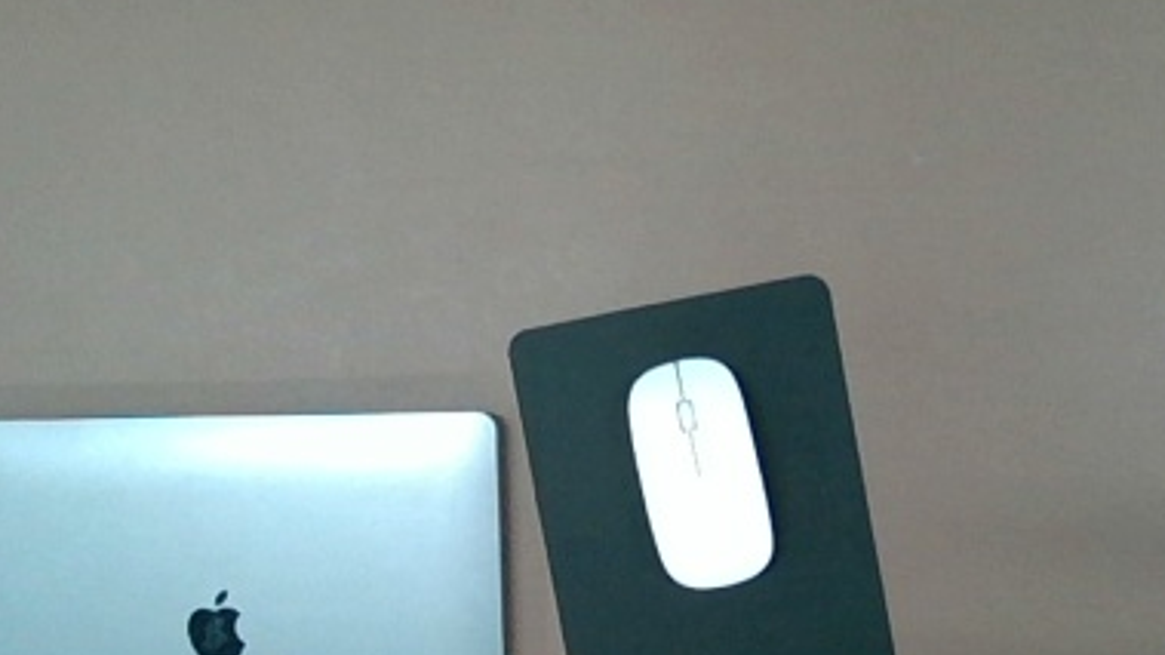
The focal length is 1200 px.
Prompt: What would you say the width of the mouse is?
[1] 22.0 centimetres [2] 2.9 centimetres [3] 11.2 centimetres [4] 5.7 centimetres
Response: [4]

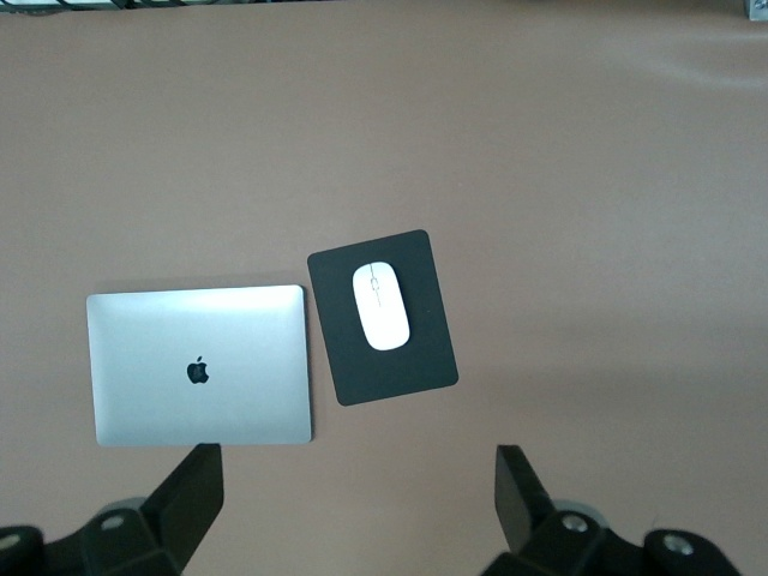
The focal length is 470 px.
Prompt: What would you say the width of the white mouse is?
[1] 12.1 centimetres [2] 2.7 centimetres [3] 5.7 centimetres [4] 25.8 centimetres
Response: [3]

